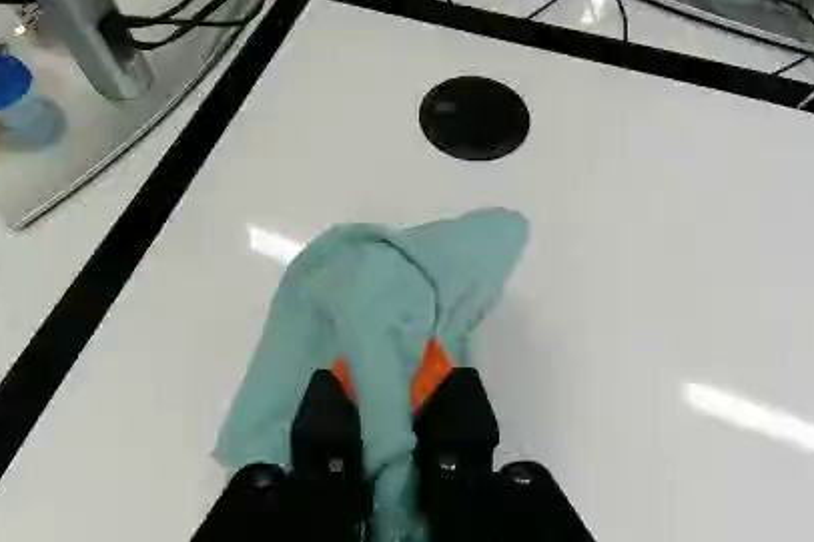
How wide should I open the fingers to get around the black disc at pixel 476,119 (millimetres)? 88 millimetres
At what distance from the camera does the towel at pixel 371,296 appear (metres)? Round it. 0.15 metres
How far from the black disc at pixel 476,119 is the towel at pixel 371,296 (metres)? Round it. 0.28 metres
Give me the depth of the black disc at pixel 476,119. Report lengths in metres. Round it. 0.39 metres
